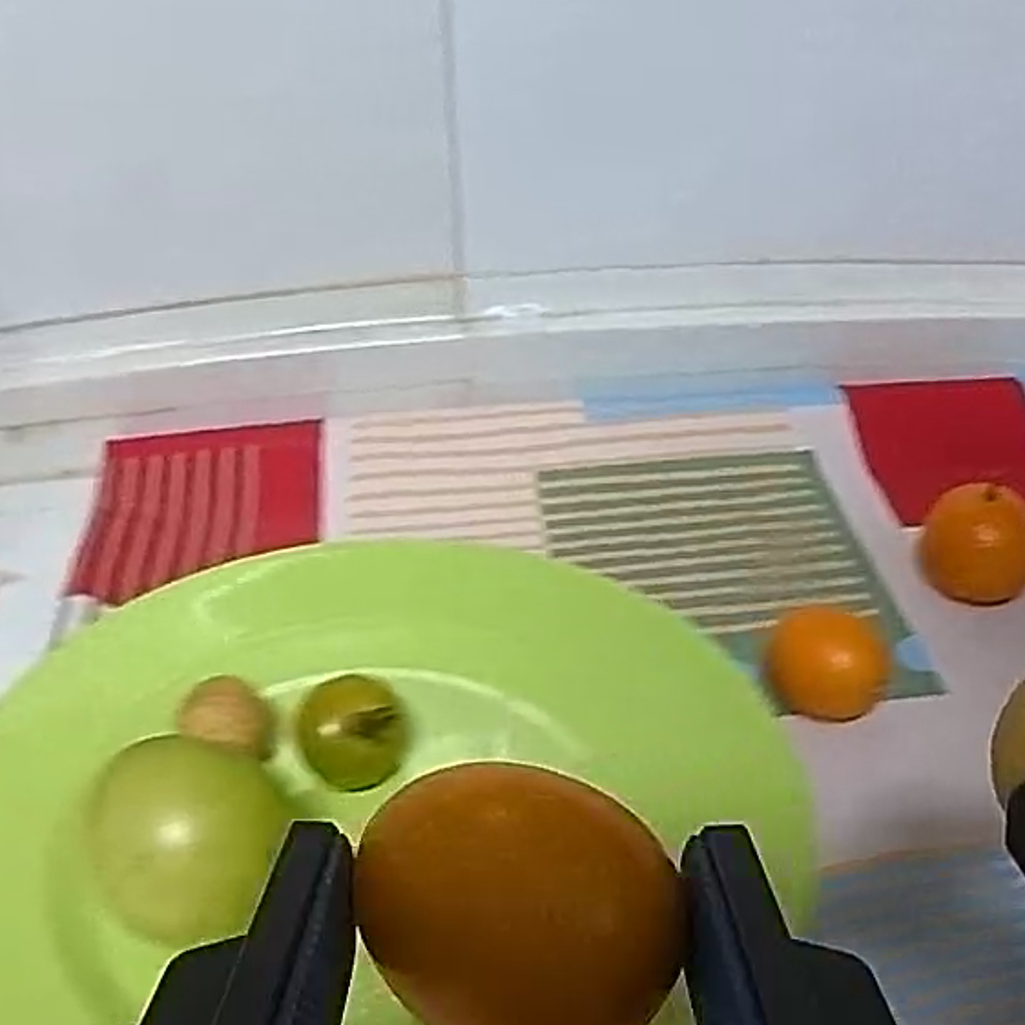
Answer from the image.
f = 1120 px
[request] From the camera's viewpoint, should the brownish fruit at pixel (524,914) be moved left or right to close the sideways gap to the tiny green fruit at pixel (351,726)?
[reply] left
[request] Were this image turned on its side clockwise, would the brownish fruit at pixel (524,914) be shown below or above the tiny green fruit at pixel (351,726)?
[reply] below
